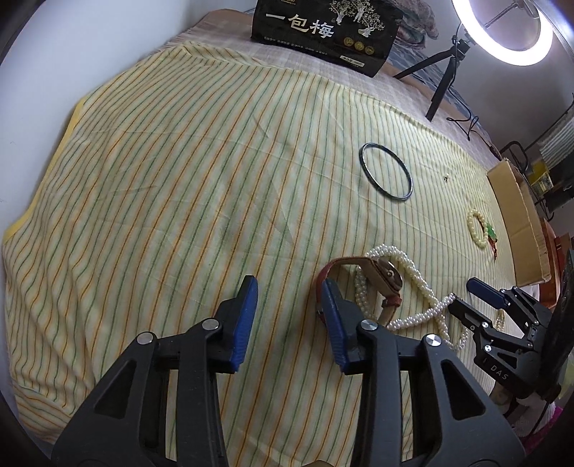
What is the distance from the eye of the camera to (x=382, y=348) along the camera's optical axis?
0.06 metres

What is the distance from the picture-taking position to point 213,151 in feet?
0.52

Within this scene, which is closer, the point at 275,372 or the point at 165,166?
the point at 275,372

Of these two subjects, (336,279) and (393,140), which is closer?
(336,279)

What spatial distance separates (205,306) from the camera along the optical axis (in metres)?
0.12

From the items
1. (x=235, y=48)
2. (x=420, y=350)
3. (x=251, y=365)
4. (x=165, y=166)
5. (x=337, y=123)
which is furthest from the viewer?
(x=235, y=48)

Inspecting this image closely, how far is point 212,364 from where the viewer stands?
0.201 feet

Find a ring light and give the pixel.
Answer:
[502,36]

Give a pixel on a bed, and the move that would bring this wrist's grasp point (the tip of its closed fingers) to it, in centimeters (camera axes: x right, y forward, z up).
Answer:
(179, 179), offset (-7.7, 1.1, 6.8)

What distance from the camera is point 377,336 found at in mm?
66

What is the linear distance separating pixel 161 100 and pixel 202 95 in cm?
4.2

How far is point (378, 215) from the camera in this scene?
17.7 centimetres

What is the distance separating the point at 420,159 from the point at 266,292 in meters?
0.25

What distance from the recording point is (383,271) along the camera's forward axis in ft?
0.45

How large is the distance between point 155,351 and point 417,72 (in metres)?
0.91

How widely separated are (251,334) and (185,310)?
4.1 centimetres

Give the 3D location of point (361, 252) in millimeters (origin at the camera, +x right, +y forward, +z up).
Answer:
(56, 162, -20)

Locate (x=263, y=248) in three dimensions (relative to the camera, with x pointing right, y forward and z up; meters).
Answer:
(-0.016, 0.141, -0.014)

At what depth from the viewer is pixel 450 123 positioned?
356mm
